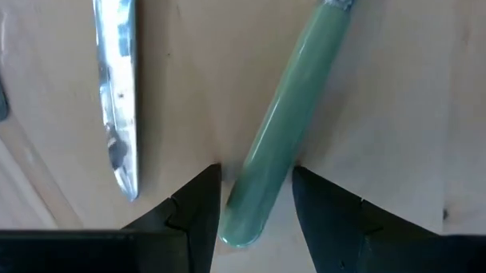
Operator: how far left right up down to get on the green handle at (274, 158)
Answer in cm.
Robot: Right by 0.6 cm, then up by 1.3 cm.
Operator: Where does the shiny metal knife blade at (119, 102) sit laterally compared with the fingertips?
[a] left by 5.3 cm [b] right by 5.3 cm
Robot: a
Operator: Work out whether, in its camera frame, the gripper shifts up or down to point straight at the shiny metal knife blade at (119, 102).
[a] down [b] up
Robot: b
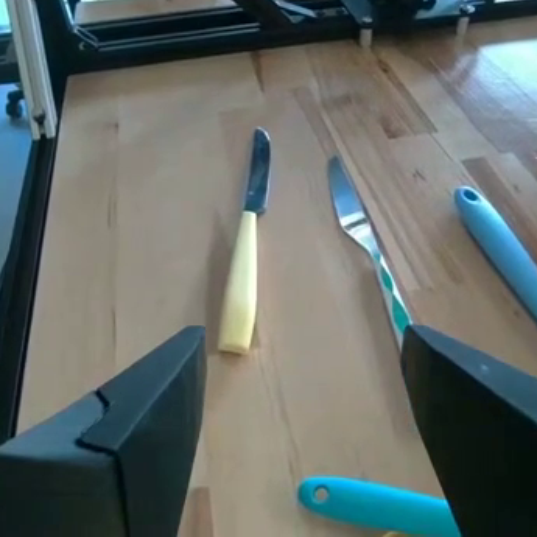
Operator: Where does the yellow-handled knife sit laterally compared with the fingertips?
[a] left by 2.5 cm [b] right by 2.5 cm
Robot: a
